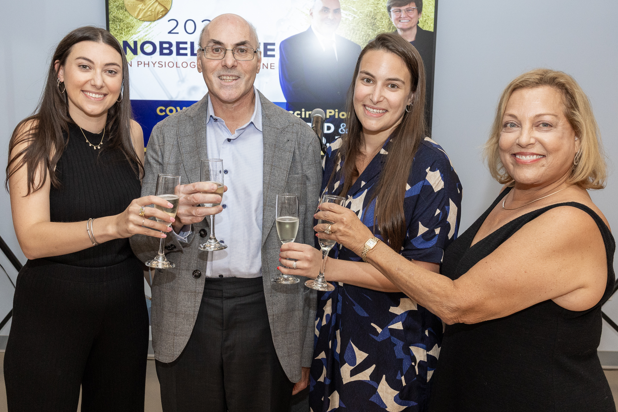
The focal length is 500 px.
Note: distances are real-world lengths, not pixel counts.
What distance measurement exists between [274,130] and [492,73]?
2.57 meters

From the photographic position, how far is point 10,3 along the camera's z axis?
3783mm

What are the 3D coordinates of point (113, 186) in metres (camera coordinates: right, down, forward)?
(-0.78, -0.08, 1.96)

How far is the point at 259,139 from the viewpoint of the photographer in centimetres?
203

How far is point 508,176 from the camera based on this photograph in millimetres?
1833

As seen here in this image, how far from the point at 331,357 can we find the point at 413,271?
0.59 metres

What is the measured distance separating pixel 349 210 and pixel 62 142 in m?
1.16

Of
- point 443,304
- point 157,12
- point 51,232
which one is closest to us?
point 443,304

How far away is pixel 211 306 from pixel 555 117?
53.8 inches

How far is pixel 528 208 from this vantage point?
153cm

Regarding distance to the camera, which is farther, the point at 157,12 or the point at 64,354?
the point at 157,12

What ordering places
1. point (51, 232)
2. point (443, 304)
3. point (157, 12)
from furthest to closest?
point (157, 12) → point (51, 232) → point (443, 304)

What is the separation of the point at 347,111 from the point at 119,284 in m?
1.15

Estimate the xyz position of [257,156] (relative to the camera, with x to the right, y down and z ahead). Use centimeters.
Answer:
(-21, -20, 201)

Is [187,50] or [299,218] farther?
[187,50]

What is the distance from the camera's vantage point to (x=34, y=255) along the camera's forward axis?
1.80 metres

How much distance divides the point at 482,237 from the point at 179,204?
1016 mm

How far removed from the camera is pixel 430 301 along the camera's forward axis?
4.87 ft

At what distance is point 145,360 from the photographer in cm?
206

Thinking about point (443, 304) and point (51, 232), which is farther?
point (51, 232)

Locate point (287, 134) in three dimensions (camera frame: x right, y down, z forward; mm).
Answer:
(-88, -290, 2006)

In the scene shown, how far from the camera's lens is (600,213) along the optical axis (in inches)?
57.0

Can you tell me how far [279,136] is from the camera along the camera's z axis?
1996 millimetres
